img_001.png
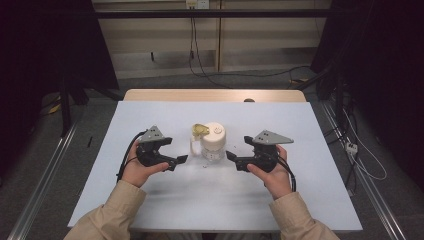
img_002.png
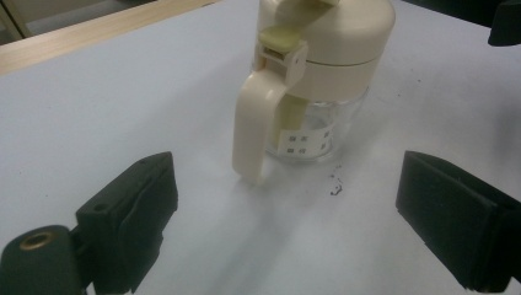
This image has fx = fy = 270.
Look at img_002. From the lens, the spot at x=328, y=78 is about 0.15m away.
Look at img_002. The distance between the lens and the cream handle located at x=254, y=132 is 0.15m.
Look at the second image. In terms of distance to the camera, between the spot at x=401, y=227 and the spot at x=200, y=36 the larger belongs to the spot at x=200, y=36.
